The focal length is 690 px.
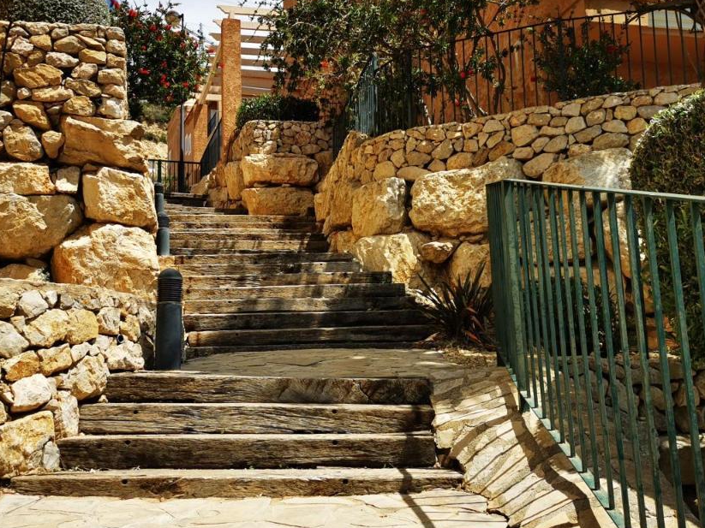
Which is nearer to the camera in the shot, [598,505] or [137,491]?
[598,505]

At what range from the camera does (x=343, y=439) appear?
3.88 metres

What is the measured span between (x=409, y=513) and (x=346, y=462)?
27.6 inches

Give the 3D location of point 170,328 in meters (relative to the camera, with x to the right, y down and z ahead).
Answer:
(-1.38, 0.49, 5.19)

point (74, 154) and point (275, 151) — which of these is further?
point (275, 151)

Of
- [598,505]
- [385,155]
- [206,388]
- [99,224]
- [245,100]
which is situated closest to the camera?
[598,505]

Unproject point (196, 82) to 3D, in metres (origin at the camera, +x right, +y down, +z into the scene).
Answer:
(-3.35, -3.89, 14.70)

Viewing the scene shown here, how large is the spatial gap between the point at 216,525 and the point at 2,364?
1410mm

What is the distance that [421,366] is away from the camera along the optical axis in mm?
5092

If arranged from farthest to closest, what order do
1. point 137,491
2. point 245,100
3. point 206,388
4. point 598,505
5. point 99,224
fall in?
1. point 245,100
2. point 99,224
3. point 206,388
4. point 137,491
5. point 598,505

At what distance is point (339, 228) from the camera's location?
31.8 feet

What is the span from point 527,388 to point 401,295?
4029 mm

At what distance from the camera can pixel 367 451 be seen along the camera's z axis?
12.7 feet

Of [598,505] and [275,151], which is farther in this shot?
[275,151]

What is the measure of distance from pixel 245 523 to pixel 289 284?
496 cm

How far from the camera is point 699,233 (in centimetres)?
191

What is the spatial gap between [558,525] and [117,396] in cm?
293

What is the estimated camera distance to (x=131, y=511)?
3263mm

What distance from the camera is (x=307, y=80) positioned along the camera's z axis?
11874 millimetres

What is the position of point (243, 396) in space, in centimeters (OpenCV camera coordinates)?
(-70, 85, 442)

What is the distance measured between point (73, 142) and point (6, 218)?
974 millimetres

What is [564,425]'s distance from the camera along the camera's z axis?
11.0 ft

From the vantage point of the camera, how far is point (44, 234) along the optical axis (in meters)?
6.38
